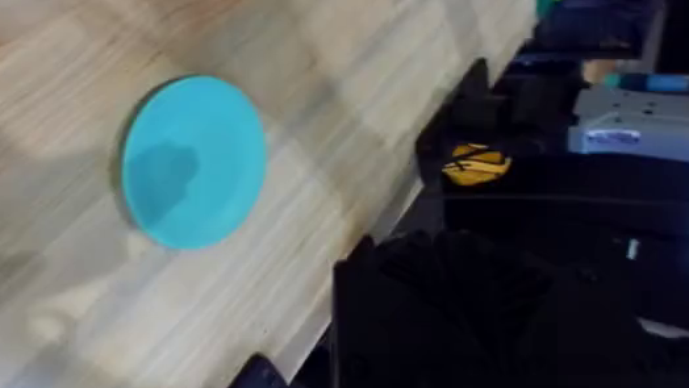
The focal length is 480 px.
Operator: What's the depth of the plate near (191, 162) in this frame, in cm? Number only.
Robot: 31.7
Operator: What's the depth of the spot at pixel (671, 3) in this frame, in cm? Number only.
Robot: 185.6
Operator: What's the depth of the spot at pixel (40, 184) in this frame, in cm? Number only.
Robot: 24.7
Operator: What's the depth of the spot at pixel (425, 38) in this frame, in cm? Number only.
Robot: 54.9
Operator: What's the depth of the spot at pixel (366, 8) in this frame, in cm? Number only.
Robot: 45.1
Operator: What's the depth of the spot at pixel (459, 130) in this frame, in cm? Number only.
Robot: 60.9
